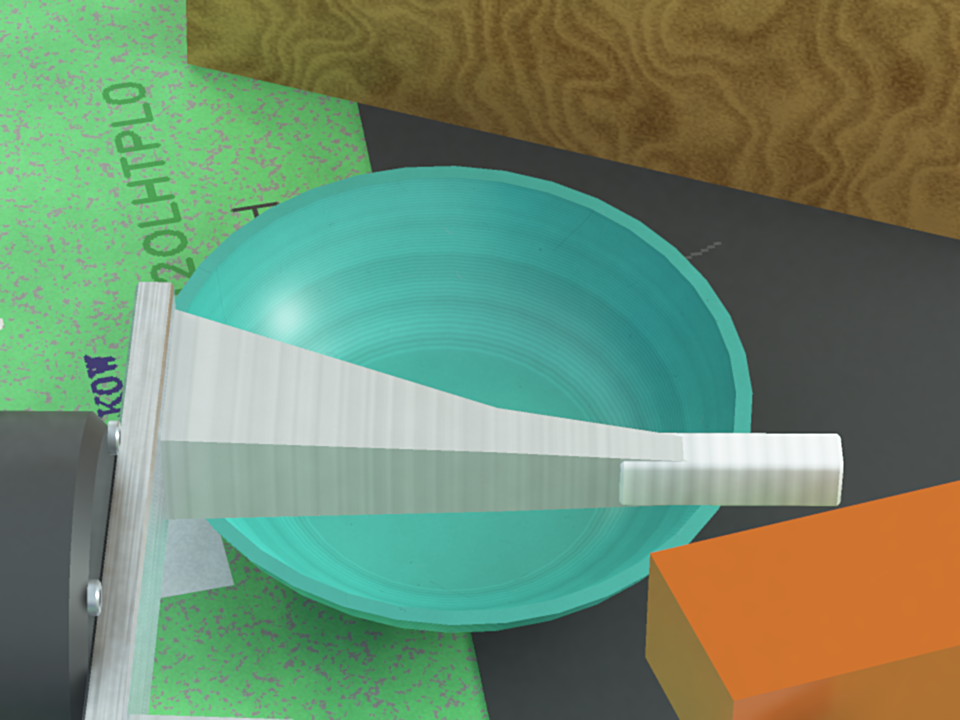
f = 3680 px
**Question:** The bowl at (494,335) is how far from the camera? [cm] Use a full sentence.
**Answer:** The depth of the bowl at (494,335) is 71.2 cm.

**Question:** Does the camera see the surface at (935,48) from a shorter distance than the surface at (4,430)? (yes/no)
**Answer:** no

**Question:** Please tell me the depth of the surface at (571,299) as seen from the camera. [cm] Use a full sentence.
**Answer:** The range from the camera to the surface at (571,299) is 70.9 cm.

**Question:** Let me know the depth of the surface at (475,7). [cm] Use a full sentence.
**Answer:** The range from the camera to the surface at (475,7) is 73.1 cm.

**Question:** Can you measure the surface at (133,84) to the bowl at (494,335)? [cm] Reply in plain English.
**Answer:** Straight-line distance, the surface at (133,84) to the bowl at (494,335): 10.3 cm.

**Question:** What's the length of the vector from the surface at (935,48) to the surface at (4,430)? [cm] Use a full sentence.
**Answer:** The distance of the surface at (935,48) from the surface at (4,430) is about 25.2 cm.

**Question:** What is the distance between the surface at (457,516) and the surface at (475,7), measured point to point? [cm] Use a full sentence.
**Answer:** The distance from the surface at (457,516) to the surface at (475,7) is 10.9 cm.

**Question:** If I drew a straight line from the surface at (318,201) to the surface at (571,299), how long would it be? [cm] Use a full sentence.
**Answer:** A string stretched from the surface at (318,201) to the surface at (571,299) would measure 5.2 cm.

